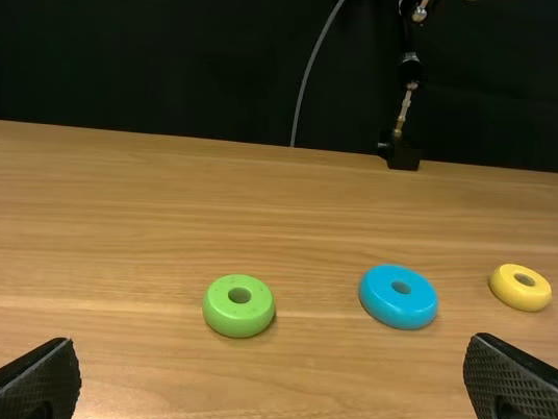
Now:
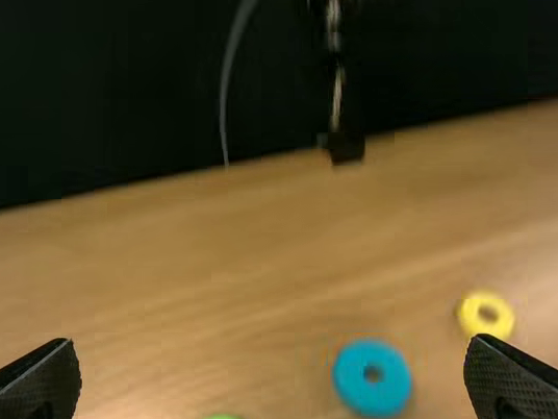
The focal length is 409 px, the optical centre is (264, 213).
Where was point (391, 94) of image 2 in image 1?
[454, 138]
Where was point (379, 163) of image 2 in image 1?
[433, 174]
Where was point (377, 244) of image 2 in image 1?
[420, 220]
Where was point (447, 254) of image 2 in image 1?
[487, 243]
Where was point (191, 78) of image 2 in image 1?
[279, 72]
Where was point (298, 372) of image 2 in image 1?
[326, 279]
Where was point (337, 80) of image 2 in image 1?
[408, 92]
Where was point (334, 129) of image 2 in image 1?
[396, 134]
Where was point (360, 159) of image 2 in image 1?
[414, 171]
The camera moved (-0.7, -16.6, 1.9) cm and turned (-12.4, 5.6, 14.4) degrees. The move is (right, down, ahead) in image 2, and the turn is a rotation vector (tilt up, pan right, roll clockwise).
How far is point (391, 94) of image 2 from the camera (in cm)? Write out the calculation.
In image 1: (454, 138)
Lens distortion: small
With the camera's turn undone = (454, 138) rotated by (12.4, -5.6, -14.4) degrees = (384, 4)
Shift in y = 4 - 94 = -90 px
Pixels from centre = 4 - 213 = -209 px
Depth = (focal length × move down - pixels from centre × move ahead) / shift = (409 × (-16.6) - (-209) × 1.9) / (-90) = (-6789.4 - (-397.1)) / (-90) = -6392.3 / (-90) = 71.0 cm
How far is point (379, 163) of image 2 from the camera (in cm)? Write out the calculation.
In image 1: (433, 174)
Lens distortion: small
With the camera's turn undone = (433, 174) rotated by (12.4, -5.6, -14.4) degrees = (370, 47)
Shift in y = 47 - 163 = -116 px
Pixels from centre = 47 - 213 = -166 px
Depth = (focal length × move down - pixels from centre × move ahead) / shift = (409 × (-16.6) - (-166) × 1.9) / (-116) = (-6789.4 - (-315.4)) / (-116) = -6474 / (-116) = 55.8 cm
